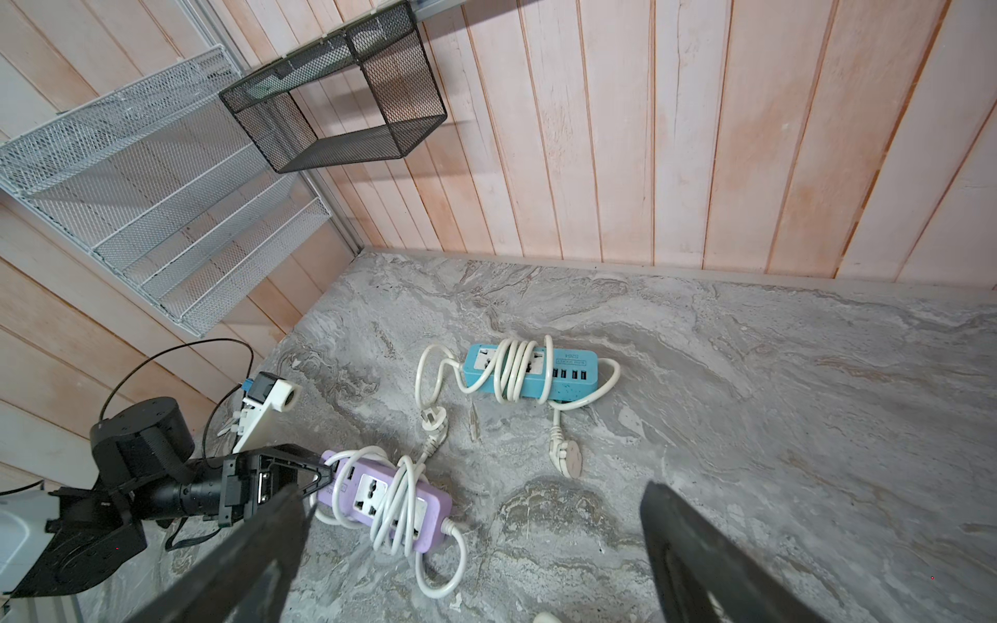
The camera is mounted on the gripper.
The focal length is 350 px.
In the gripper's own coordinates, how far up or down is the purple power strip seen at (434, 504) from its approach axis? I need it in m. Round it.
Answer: 0.25 metres down
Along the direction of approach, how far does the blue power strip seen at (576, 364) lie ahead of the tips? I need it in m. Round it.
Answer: 0.28 metres
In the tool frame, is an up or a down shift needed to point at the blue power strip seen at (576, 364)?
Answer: down
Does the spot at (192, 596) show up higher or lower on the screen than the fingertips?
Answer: lower
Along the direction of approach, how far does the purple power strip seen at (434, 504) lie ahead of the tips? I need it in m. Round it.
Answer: 0.18 metres
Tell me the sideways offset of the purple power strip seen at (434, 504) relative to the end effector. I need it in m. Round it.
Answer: 0.05 metres to the left
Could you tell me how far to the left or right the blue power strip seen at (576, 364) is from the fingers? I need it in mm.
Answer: 114 millimetres to the right
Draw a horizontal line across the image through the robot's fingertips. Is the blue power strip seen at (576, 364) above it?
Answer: yes
